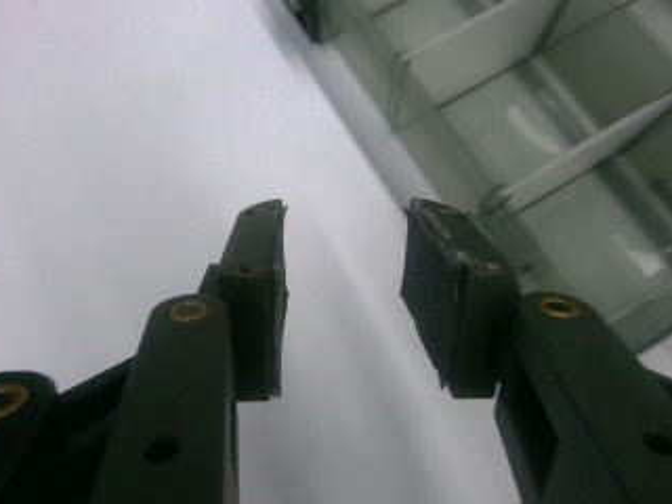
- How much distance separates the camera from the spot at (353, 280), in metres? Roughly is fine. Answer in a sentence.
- The spot at (353, 280) sits 0.16 metres from the camera.
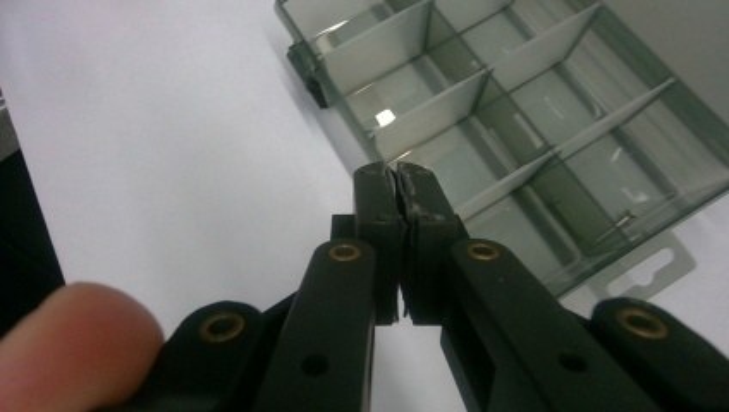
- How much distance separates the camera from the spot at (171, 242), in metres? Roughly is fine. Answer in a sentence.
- The spot at (171, 242) sits 0.20 metres from the camera.
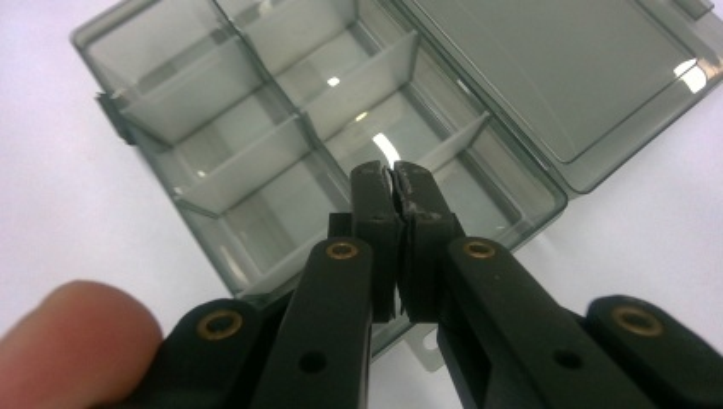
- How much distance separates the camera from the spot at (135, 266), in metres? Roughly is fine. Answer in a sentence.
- The spot at (135, 266) sits 0.19 metres from the camera.
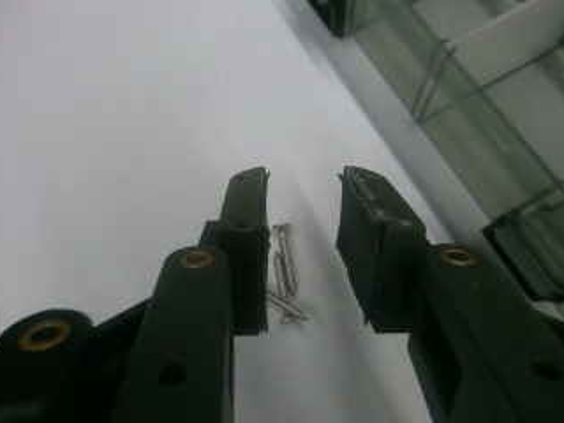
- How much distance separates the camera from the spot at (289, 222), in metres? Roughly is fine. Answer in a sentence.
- The spot at (289, 222) sits 0.14 metres from the camera.
